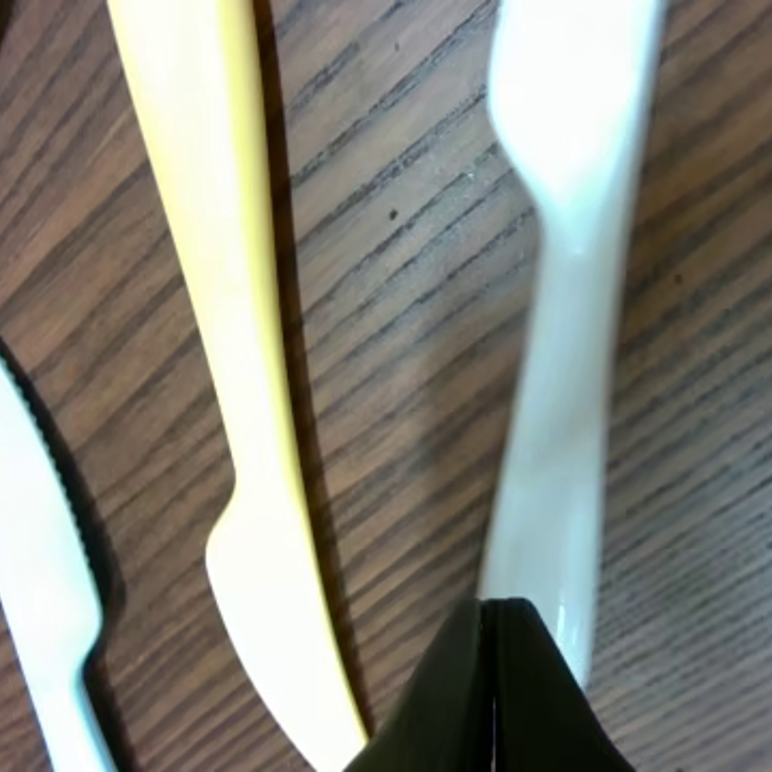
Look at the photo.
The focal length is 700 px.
Starting at the yellow plastic knife at (x=185, y=41) in the picture, which horizontal direction leads away from the white plastic knife at (x=43, y=577), left or right? Answer: right
Would the yellow plastic knife at (x=185, y=41) have to shift right in the image to move horizontally toward the white plastic knife at (x=43, y=577)? Answer: no
